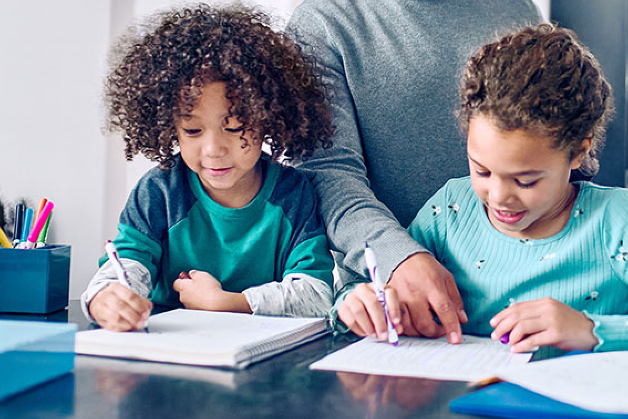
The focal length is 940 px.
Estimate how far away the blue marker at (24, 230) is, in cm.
142.0
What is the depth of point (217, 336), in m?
1.062
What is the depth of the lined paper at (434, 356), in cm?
102.8
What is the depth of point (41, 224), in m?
1.428
